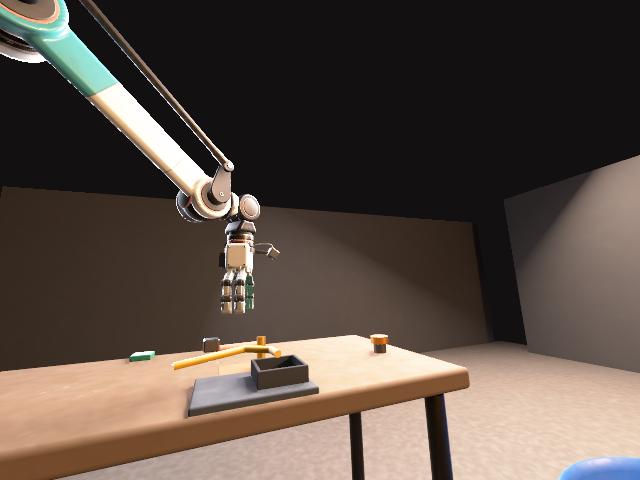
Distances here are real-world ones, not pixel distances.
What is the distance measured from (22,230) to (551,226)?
6.45m

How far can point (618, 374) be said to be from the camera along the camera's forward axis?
2971mm

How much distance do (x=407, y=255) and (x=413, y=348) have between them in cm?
146.4

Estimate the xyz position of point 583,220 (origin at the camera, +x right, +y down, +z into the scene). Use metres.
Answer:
(3.413, -0.253, 3.490)

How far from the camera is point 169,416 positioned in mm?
461

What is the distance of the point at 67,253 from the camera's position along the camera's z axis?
2891 millimetres

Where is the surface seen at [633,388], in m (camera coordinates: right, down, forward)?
(2.998, 1.420, 2.577)

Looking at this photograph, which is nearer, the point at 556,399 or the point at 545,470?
the point at 545,470

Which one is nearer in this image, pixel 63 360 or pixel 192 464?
pixel 192 464

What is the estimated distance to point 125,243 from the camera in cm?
309.6

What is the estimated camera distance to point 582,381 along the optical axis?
9.190 feet

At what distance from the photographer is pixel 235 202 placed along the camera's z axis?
637 millimetres

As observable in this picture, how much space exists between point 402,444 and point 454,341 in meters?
3.24

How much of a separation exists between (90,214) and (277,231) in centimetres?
212.4

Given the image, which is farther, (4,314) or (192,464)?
(4,314)

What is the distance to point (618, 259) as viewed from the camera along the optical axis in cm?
317.5

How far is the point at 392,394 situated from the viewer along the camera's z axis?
587 mm

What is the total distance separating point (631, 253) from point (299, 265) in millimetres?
3916

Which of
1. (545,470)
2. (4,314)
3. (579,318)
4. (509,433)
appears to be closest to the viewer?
(545,470)

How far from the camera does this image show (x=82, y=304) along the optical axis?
2.86 metres

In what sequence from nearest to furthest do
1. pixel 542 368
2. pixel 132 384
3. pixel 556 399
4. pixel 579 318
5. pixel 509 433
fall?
1. pixel 132 384
2. pixel 509 433
3. pixel 556 399
4. pixel 542 368
5. pixel 579 318

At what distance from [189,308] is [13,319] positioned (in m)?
1.56

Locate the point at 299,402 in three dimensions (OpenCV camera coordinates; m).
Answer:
(-0.039, 0.312, 0.517)
